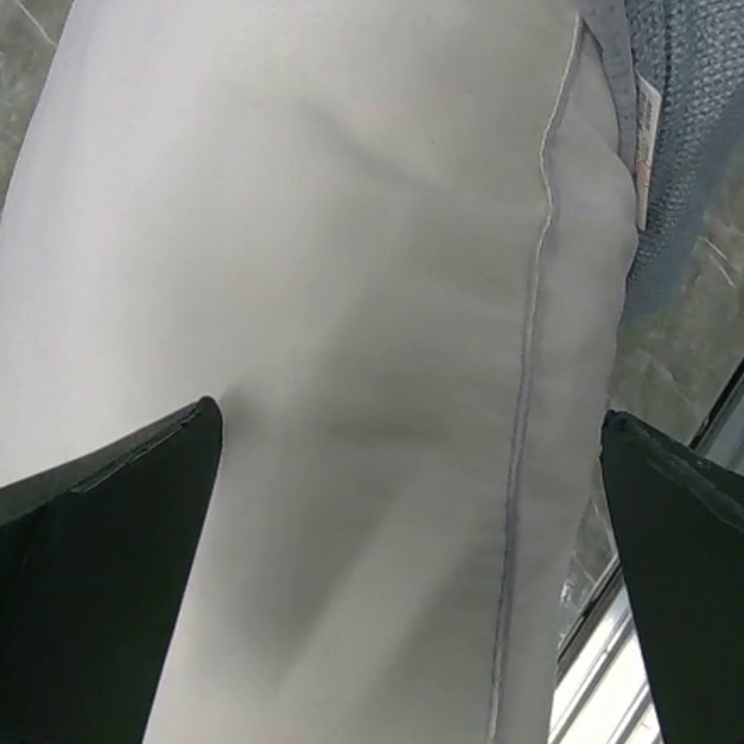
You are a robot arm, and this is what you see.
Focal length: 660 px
Q1. Reading the camera's view from left to right, is the gripper reached before the pillowcase at pixel column 709, row 70?
A1. yes

Q2. If the pillowcase at pixel column 709, row 70 were pushed to the right in the image, would it end up nearer the photo's centre?
A2. no

